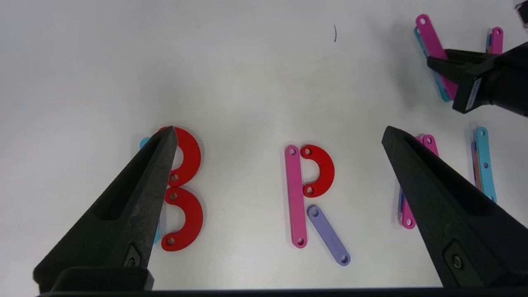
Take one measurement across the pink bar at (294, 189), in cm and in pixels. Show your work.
True size ≈ 13.2 cm
Endpoints: (291, 145), (300, 248)
Apparent size = √((300 - 291)² + (248 - 145)²) = 103 px
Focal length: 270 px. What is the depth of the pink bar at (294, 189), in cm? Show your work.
Distance from the camera = focal length · true size / apparent size = 270 · 13.2 / 103 = 34.6 cm
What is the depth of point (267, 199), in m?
0.339
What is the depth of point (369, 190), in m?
0.369
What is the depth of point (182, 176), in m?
0.319
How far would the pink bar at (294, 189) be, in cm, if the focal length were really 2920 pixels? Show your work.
Distance from the camera = focal length · true size / apparent size = 2920 · 13.2 / 103 = 374.2 cm
